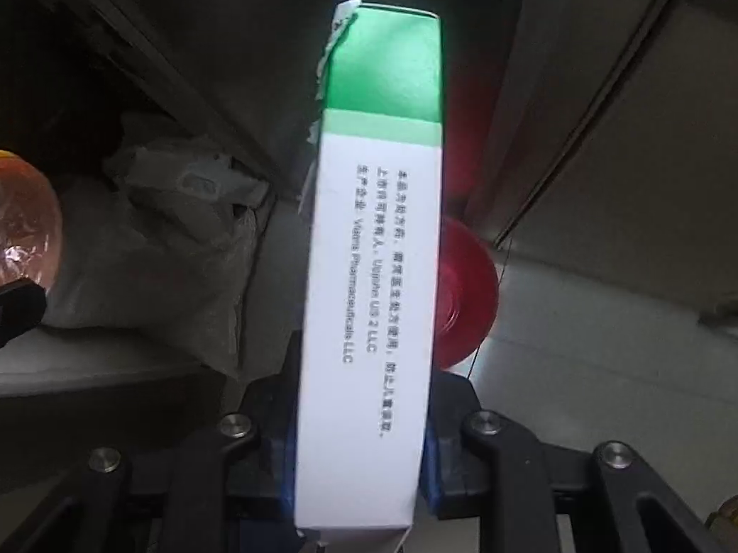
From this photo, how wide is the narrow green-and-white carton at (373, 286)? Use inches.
1 in, roughly.
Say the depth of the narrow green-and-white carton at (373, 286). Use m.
About 0.08 m.
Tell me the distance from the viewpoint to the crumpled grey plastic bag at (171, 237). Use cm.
I'd estimate 64 cm.
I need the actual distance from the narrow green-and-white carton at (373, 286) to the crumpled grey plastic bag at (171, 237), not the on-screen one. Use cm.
Straight line: 63 cm.
